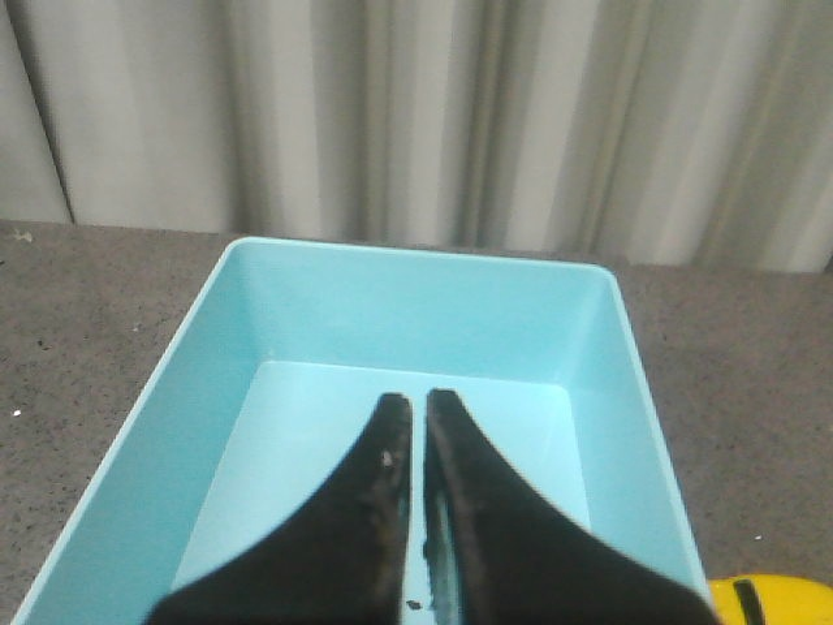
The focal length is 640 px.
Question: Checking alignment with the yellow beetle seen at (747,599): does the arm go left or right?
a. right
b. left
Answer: a. right

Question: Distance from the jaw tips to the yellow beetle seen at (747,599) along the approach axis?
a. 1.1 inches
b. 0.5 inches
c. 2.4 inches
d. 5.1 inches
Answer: d. 5.1 inches

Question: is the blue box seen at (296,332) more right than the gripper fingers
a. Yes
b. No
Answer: b. No

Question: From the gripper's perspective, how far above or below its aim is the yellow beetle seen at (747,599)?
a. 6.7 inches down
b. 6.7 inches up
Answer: a. 6.7 inches down

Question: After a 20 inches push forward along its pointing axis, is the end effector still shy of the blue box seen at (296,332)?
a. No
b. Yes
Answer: a. No

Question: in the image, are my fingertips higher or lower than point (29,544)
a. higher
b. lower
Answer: a. higher

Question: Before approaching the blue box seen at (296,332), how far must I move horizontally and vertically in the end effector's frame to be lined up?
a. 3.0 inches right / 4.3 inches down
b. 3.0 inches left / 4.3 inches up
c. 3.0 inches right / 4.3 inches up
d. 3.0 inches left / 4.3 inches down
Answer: d. 3.0 inches left / 4.3 inches down

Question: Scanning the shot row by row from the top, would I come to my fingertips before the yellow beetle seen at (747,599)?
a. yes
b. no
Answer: a. yes

